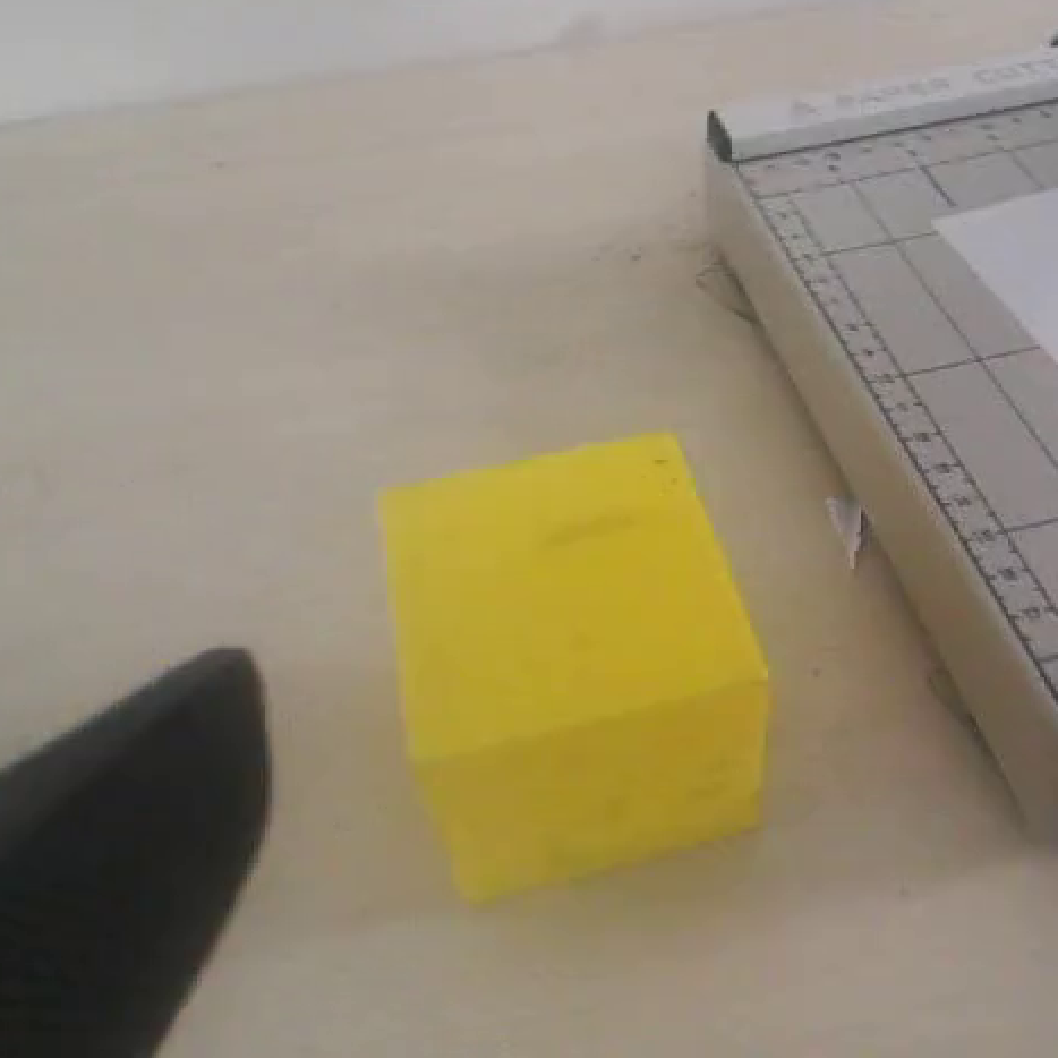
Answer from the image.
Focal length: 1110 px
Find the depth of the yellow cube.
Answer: 18.7 centimetres.
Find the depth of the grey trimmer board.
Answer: 26.1 centimetres.
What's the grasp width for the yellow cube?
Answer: 6.0 centimetres.
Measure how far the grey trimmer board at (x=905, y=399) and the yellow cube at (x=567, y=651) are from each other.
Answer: 11.3 centimetres.
